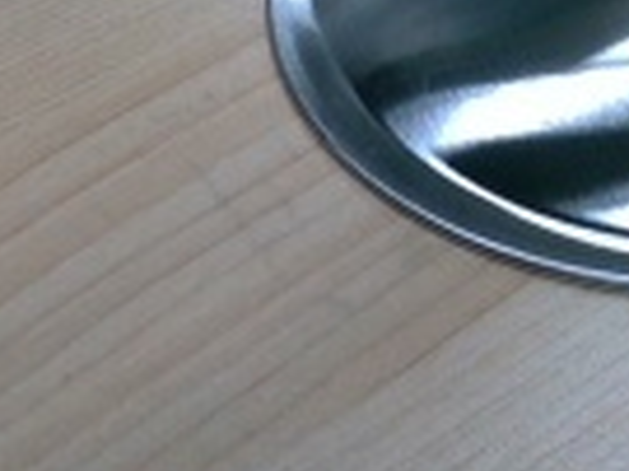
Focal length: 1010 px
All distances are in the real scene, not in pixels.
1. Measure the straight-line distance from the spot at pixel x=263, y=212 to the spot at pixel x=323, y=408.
1.6 in
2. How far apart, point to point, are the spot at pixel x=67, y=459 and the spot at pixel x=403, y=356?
2.2 in
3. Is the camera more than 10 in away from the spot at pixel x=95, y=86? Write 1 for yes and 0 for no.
0
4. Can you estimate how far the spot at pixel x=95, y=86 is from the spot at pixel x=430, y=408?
3.7 in
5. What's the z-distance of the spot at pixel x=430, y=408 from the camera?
6.2 in
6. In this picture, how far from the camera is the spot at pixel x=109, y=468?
6.0 in
